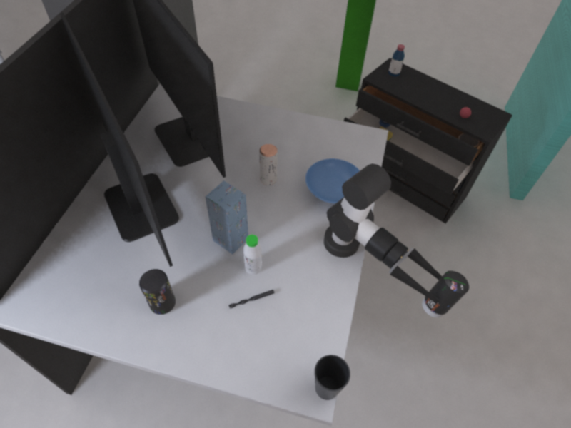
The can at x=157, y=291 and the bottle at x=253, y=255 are 0.8 ft apart.
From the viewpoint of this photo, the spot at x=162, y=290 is 3.4 ft away.
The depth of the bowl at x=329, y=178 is 4.6 ft.
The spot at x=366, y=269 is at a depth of 6.4 ft.
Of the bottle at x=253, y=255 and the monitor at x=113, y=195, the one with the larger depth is the monitor.
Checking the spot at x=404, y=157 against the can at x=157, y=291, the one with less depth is the can at x=157, y=291.
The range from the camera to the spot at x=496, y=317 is 6.0 ft.
